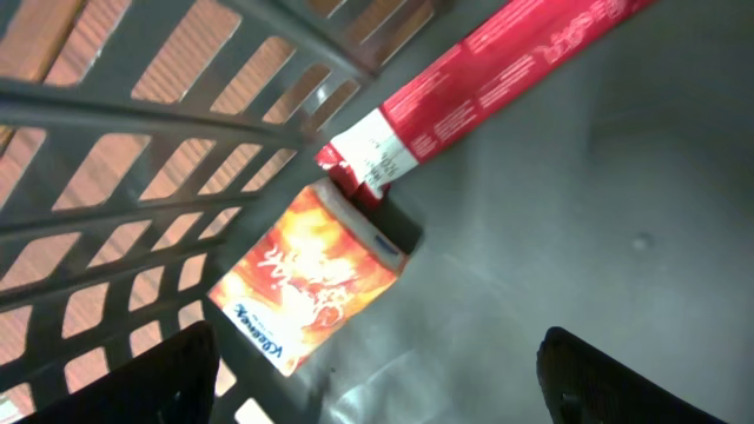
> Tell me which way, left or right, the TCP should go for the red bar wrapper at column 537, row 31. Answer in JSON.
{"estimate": "right"}
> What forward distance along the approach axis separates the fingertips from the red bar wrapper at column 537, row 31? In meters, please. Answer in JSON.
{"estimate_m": 0.08}
